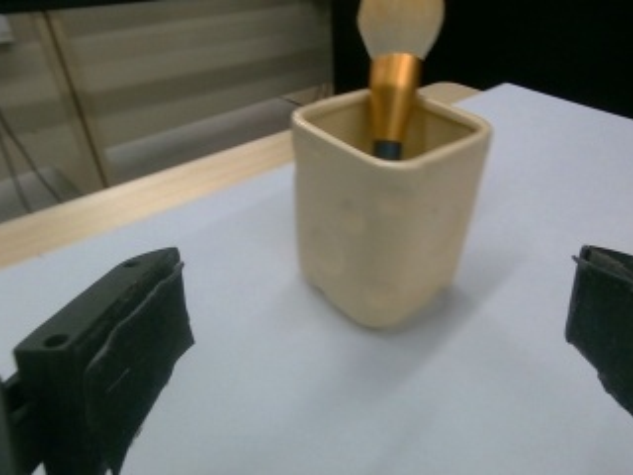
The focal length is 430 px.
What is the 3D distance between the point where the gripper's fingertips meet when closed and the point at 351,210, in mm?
91

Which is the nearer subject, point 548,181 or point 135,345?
point 135,345

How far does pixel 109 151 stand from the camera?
1397 millimetres

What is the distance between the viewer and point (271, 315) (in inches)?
10.04

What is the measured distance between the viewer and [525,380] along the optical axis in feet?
0.716

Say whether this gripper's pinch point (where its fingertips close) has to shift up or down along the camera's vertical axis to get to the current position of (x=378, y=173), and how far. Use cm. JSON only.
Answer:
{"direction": "up", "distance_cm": 3.5}

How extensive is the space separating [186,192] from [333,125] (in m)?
0.209

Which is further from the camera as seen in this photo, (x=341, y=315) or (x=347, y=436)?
(x=341, y=315)

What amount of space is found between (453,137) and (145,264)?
0.190 metres

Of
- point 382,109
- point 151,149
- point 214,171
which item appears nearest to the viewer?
point 382,109

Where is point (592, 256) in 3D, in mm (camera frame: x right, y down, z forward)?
(57, 4, 86)

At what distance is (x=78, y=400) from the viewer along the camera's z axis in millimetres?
62

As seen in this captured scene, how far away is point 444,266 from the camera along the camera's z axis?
0.795 feet

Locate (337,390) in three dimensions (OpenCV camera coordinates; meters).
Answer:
(0.011, 0.077, 0.215)

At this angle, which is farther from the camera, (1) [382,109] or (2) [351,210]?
(1) [382,109]

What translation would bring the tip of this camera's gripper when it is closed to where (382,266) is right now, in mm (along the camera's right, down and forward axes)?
(18, 6, 96)

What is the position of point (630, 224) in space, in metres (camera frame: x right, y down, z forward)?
(0.247, -0.010, 0.327)

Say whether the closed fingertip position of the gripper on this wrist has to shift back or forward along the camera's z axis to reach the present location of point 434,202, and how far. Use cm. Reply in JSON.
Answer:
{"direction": "forward", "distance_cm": 8.4}

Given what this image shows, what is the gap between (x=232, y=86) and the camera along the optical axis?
5.052ft

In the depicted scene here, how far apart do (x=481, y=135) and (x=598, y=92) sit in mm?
804

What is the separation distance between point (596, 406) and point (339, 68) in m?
1.336

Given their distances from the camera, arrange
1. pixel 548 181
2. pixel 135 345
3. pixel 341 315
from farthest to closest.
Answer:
1. pixel 548 181
2. pixel 341 315
3. pixel 135 345

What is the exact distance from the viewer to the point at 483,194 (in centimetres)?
36.2

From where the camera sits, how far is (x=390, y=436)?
19.6cm

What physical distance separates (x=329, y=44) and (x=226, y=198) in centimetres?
159.8

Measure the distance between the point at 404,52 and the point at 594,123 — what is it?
384 mm

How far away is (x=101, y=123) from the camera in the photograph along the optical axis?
1303 mm
